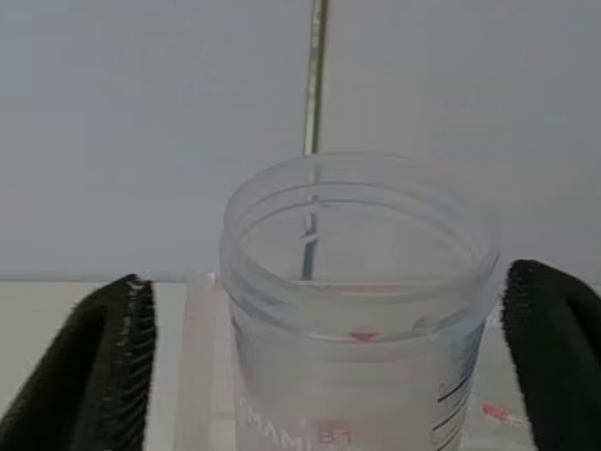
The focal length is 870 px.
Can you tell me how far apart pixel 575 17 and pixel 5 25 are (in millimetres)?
156

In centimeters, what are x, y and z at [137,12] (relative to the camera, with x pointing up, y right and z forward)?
(5.7, -4.4, 24.0)

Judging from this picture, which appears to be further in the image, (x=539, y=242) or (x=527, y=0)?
(x=539, y=242)

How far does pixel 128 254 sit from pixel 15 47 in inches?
2.88

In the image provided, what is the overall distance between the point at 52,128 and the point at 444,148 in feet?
0.383

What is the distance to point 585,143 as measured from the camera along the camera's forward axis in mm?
271

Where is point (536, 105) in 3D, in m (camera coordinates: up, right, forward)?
(0.034, 0.069, 0.263)

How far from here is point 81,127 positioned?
10.11 inches

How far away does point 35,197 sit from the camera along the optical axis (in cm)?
26.8

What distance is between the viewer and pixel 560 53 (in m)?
0.255

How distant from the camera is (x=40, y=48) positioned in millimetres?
243

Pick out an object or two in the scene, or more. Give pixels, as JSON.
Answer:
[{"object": "red-pigment test tube", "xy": [354, 427]}]

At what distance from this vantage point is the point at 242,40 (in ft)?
0.808

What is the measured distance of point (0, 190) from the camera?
266mm

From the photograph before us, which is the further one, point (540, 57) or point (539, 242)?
point (539, 242)

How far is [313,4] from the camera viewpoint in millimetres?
242

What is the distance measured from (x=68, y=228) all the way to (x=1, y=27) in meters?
0.065
